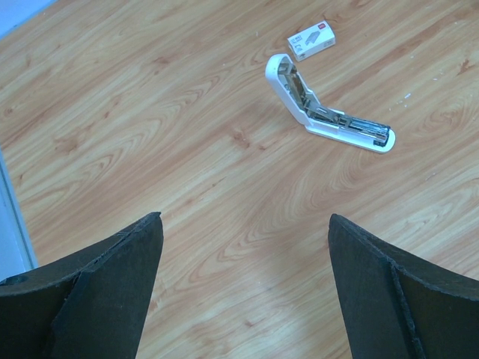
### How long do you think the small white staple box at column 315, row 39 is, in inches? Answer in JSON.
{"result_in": 2.2}

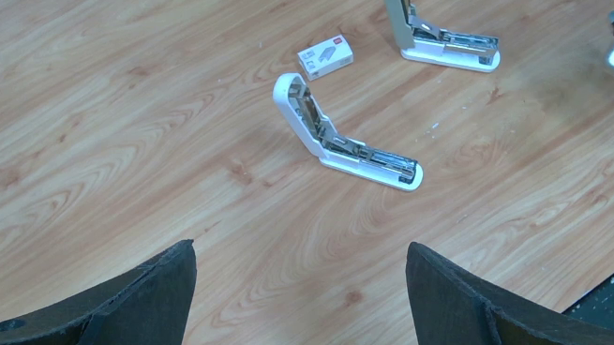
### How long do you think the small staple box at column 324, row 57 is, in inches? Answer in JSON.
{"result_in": 2.2}

